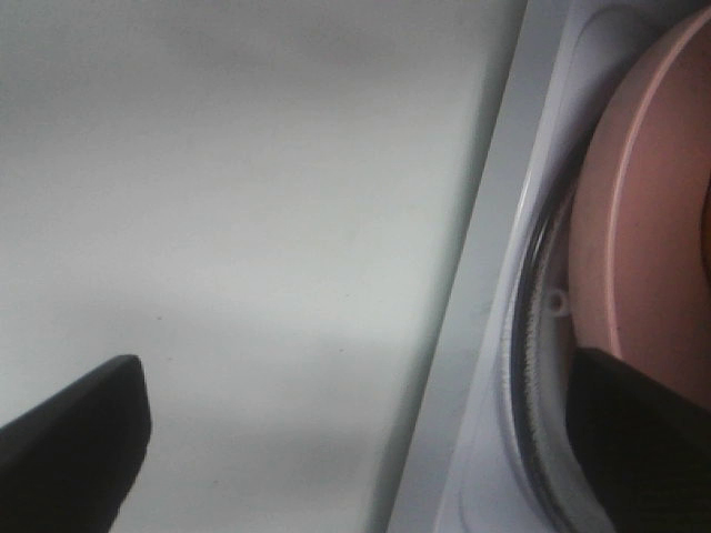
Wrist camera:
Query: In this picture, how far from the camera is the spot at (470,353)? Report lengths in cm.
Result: 21.6 centimetres.
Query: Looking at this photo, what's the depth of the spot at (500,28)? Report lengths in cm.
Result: 26.2 centimetres.
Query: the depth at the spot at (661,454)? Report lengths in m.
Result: 0.088 metres.
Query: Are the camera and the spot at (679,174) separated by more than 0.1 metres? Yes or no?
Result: Yes.
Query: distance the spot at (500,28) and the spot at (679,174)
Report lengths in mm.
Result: 103 millimetres.
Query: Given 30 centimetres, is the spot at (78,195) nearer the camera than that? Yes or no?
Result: Yes.
